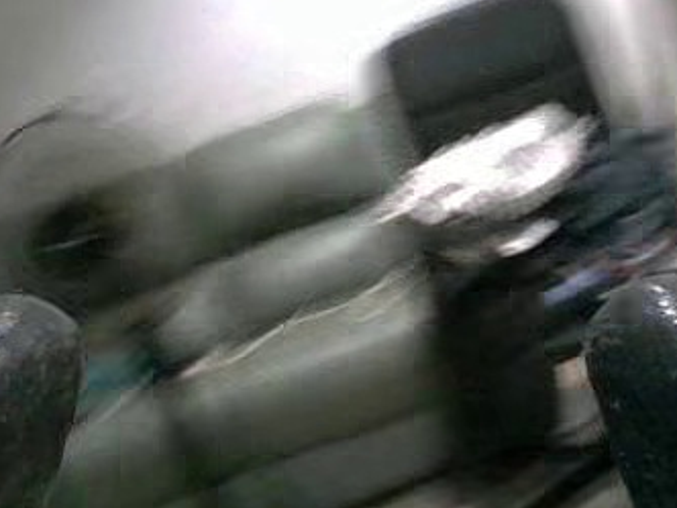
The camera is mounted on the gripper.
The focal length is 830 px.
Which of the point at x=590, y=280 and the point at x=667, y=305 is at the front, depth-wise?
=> point at x=667, y=305
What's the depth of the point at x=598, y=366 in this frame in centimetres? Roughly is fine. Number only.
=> 10
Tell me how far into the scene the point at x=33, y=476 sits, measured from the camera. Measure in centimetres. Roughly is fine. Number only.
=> 9
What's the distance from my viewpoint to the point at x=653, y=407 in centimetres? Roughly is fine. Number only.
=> 9
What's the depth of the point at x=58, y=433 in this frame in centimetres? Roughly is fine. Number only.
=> 9
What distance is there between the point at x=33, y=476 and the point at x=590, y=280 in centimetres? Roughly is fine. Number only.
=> 129
